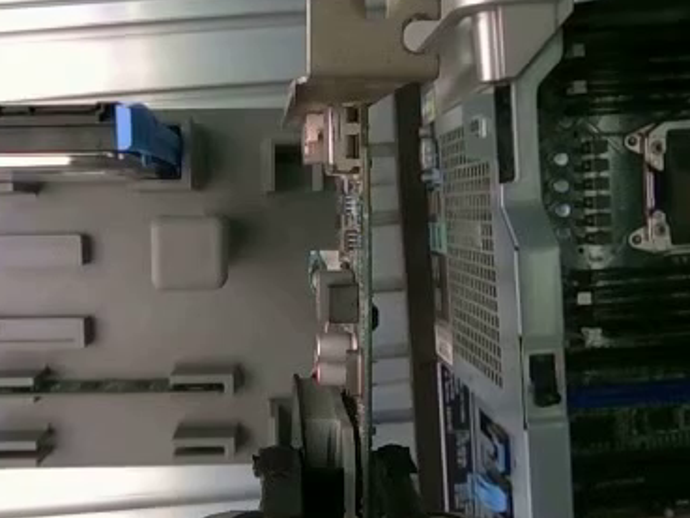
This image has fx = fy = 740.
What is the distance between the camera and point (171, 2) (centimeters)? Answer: Roughly 42 centimeters.
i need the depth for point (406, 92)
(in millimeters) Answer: Close to 413 millimeters.
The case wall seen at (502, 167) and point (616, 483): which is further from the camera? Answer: Farther: point (616, 483)
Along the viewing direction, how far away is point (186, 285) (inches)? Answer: Maybe 11 inches.
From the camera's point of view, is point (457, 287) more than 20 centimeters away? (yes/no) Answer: yes
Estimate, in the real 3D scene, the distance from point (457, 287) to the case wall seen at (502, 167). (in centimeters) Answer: About 10 centimeters.
